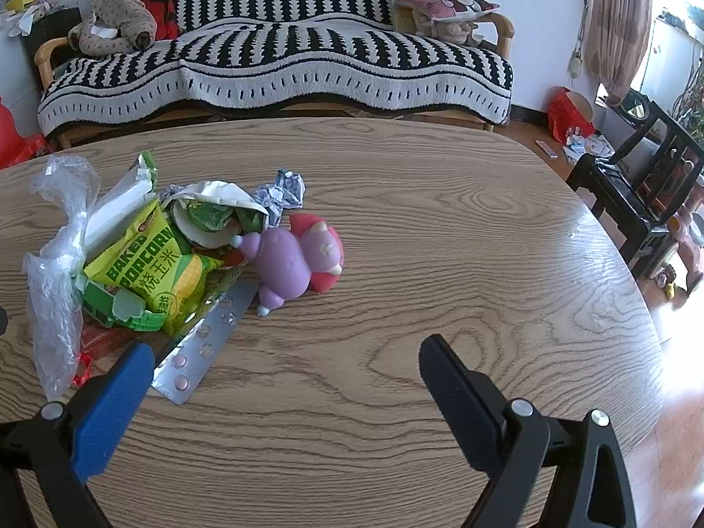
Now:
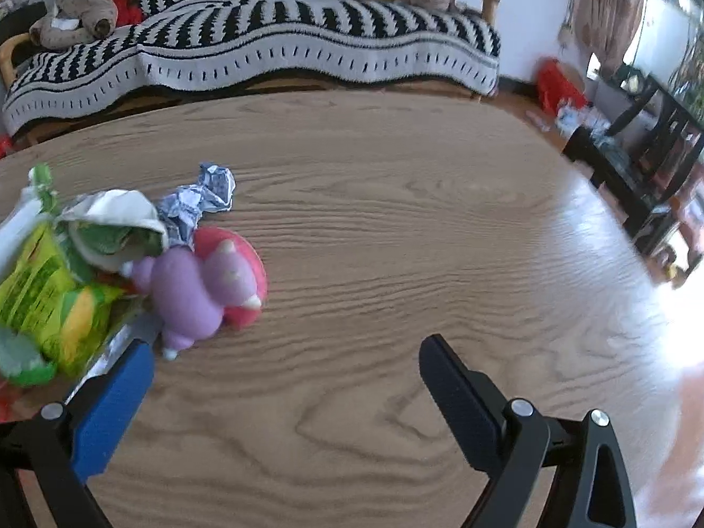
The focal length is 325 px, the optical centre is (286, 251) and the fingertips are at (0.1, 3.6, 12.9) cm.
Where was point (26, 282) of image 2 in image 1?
[140, 247]
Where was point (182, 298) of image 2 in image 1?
[284, 264]
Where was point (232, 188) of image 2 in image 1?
[303, 191]
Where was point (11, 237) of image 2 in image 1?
[119, 209]
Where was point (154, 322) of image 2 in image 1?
[253, 285]
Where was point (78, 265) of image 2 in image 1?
[181, 239]
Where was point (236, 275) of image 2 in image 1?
[329, 247]
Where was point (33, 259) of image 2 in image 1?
[145, 228]
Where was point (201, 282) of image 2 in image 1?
[300, 253]
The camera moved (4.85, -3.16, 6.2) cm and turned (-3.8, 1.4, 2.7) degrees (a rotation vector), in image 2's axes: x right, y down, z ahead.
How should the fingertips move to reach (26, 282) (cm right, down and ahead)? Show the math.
In image 1: (140, 247)
Lens distortion: too large to triangulate
Depth ≈ 15.1 cm
Right of the camera ≈ -15.9 cm
Down from the camera ≈ 1.9 cm
From the fingertips = (right, down, depth) - fingertips = (-15.9, 1.9, 15.1) - (0.1, 3.6, 12.9) = (-16.0, -1.7, 2.2) cm
Is that point where the fingertips would close? no
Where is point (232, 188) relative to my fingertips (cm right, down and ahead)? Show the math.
In image 1: (303, 191)
Lens distortion: small
Without the rotation = (303, 191) rotated by (3.8, -1.4, -2.7) degrees = (292, 168)
Shift in x = 292 - 232 = 60 px
Pixels from centre = 292 - 286 = 6 px
Depth = (focal length · move right - pixels from centre · move ahead) / shift = (325 · 4.85 - 6 · 6.2) / 60 = (1576.25 - 37.2) / 60 = 1539.05 / 60 = 25.7 cm
Right of the camera ≈ -4.4 cm
Down from the camera ≈ -5.1 cm
From the fingertips = (right, down, depth) - fingertips = (-4.4, -5.1, 25.7) - (0.1, 3.6, 12.9) = (-4.5, -8.7, 12.8) cm
Is that point where the fingertips would close? no
